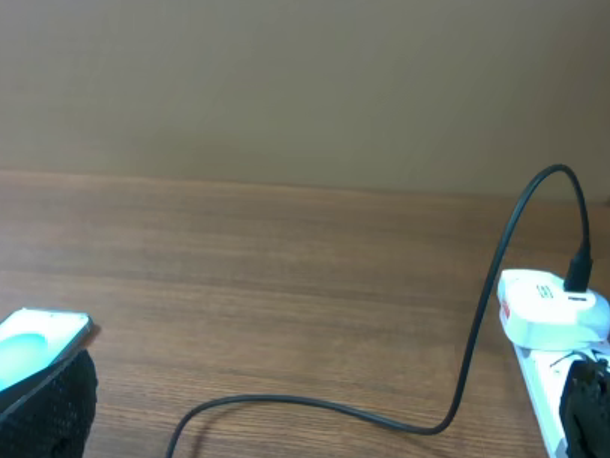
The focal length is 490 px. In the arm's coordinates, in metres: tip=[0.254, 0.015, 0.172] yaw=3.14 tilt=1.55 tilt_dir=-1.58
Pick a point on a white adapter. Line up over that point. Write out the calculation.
White adapter: at (552, 310)
Going straight down, the gripper lands: below the image
Error right in the image ≈ 0.156 m
Error up in the image ≈ 0.196 m
Image right, in the arm's axes = (cos(yaw), sin(yaw)) = (cos(3.14), sin(3.14)) = (-1.000, 0.002)
Image up, in the arm's axes = (-sin(yaw), cos(yaw)) = (-0.002, -1.000)
Move = error right × image right + error up × image up = 0.156 × (-1.000, 0.002) + 0.196 × (-0.002, -1.000) = (-0.156, -0.196) m
Target = tip + move = (0.254, 0.015) + (-0.156, -0.196) = (0.098, -0.181) m
Length of the move = √((-0.156)² + (-0.196)²) = 0.251 m
Lined up before moving (within 0.02 m)? 0.251 ≥ 0.02, so no
